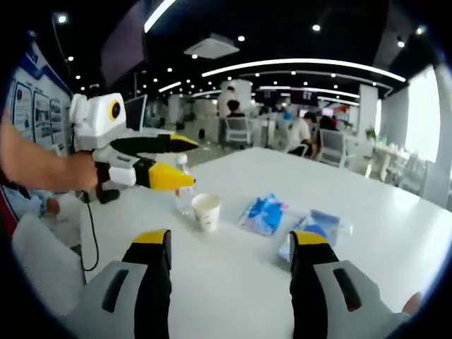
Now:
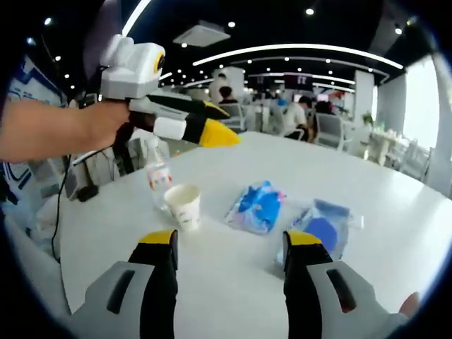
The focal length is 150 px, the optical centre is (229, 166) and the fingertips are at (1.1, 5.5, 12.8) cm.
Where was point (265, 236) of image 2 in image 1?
[270, 237]
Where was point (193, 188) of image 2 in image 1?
[215, 197]
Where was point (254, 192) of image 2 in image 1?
[262, 202]
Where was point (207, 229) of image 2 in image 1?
[223, 230]
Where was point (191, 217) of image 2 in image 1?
[212, 220]
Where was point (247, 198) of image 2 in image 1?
[256, 207]
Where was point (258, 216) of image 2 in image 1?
[265, 221]
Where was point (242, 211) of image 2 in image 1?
[252, 217]
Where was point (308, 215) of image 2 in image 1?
[304, 222]
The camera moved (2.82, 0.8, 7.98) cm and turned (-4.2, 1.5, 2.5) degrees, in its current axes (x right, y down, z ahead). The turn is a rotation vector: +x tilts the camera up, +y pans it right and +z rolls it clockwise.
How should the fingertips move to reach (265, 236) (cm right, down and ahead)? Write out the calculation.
In image 1: (270, 237)
Lens distortion: too large to triangulate
Estimated depth ≈ 26.6 cm
Right of the camera ≈ 7.2 cm
Down from the camera ≈ 13.8 cm
Offset = (right, down, depth) - fingertips = (7.2, 13.8, 26.6) - (1.1, 5.5, 12.8) = (6.1, 8.3, 13.8) cm
Would the fingertips close on that exact spot? no
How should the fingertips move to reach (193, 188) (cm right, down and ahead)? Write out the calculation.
In image 1: (215, 197)
Lens distortion: small
With the camera's turn undone = (215, 197) rotated by (4.2, -1.5, -2.5) degrees = (212, 186)
Shift in x = 212 - 193 = 19 px
Pixels from centre = 212 - 229 = -17 px
Depth = (focal length × move right - pixels from centre × move ahead) / shift = (150 × 2.82 - (-17) × 7.98) / 19 = (423 - (-135.66)) / 19 = 558.66 / 19 = 29.4 cm
Right of the camera ≈ -7.2 cm
Down from the camera ≈ 4.5 cm
Offset = (right, down, depth) - fingertips = (-7.2, 4.5, 29.4) - (1.1, 5.5, 12.8) = (-8.3, -1.0, 16.6) cm
Would the fingertips close on that exact spot? no
